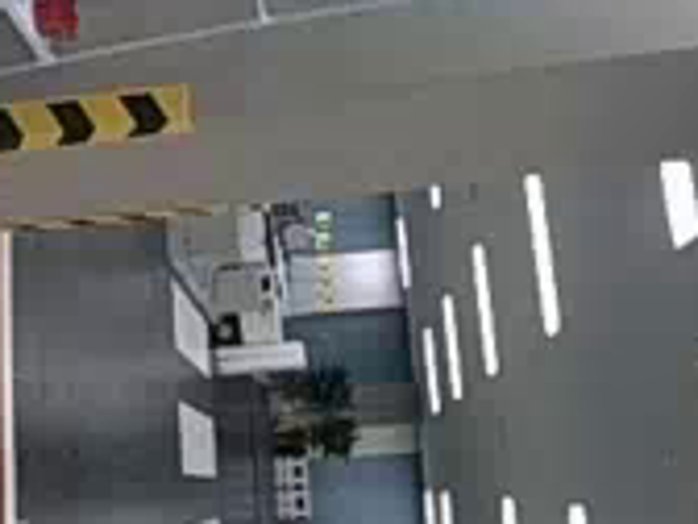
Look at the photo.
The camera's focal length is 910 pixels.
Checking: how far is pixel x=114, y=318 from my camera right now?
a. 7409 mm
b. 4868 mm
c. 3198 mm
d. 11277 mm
b.
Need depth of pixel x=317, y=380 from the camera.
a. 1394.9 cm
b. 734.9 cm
a.
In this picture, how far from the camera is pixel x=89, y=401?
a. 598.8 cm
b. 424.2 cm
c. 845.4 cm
b.
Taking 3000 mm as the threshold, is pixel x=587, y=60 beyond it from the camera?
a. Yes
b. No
b.
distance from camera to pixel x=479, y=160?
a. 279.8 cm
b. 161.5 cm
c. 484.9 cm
a.
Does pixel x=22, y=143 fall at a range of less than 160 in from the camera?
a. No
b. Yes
b.
